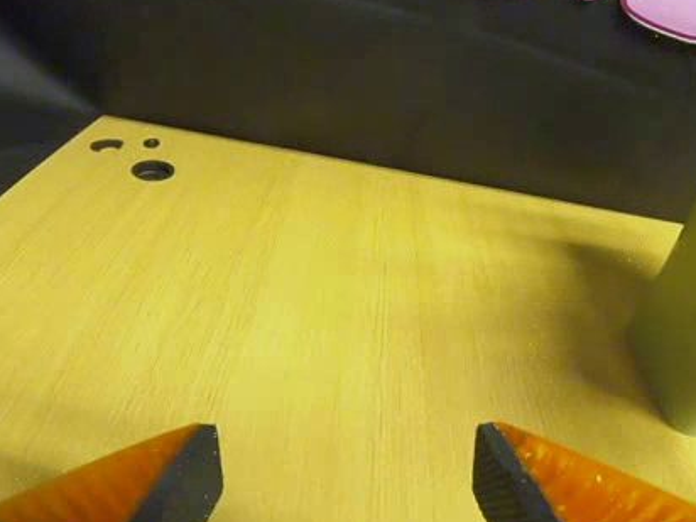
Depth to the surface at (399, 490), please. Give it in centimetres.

approx. 34.0 centimeters

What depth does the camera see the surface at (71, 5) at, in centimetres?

approx. 53.5 centimeters

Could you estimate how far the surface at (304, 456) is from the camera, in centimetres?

approx. 35.2 centimeters

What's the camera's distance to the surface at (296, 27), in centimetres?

approx. 56.5 centimeters

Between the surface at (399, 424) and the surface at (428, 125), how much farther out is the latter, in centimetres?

approx. 26.7 centimeters

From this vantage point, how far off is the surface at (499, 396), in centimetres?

approx. 43.0 centimeters

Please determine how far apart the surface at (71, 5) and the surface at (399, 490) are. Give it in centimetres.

approx. 67.8 centimeters

